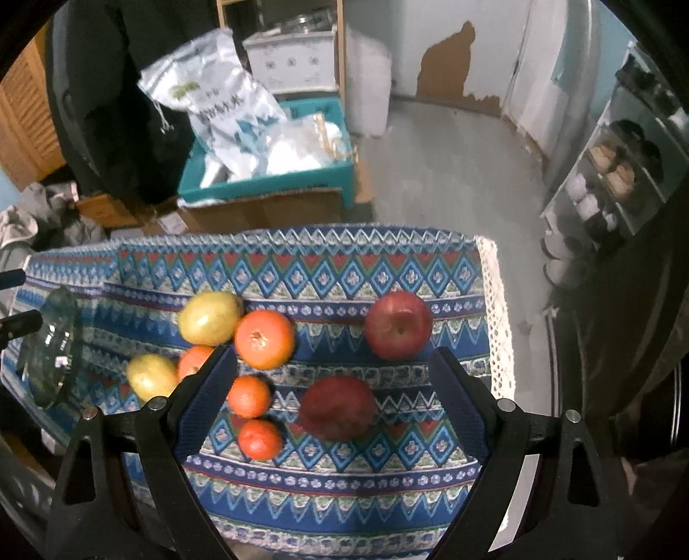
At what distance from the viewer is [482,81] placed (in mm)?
1030

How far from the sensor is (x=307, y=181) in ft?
1.530

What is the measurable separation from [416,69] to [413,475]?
1.642 metres

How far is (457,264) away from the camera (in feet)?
1.034

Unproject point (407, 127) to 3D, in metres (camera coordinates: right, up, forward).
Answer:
(0.358, 0.729, 1.096)

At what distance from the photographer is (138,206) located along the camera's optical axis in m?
0.799

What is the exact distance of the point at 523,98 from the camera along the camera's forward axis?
959 mm

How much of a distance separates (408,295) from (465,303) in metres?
0.096

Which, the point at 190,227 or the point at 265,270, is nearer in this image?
the point at 265,270

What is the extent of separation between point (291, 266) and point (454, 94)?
5.075 ft

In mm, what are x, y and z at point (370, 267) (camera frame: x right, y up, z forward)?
(47, 14, 333)

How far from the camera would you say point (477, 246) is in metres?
0.316

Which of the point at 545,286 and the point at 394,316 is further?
the point at 545,286

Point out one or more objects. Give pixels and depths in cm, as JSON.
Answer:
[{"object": "red apple", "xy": [337, 407], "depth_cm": 22.0}, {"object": "patterned tablecloth", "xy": [344, 495], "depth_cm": 21.6}]

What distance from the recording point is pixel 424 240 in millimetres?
329

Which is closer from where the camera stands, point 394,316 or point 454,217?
point 394,316

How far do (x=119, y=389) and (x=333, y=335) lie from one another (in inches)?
12.58

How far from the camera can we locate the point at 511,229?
0.810 m
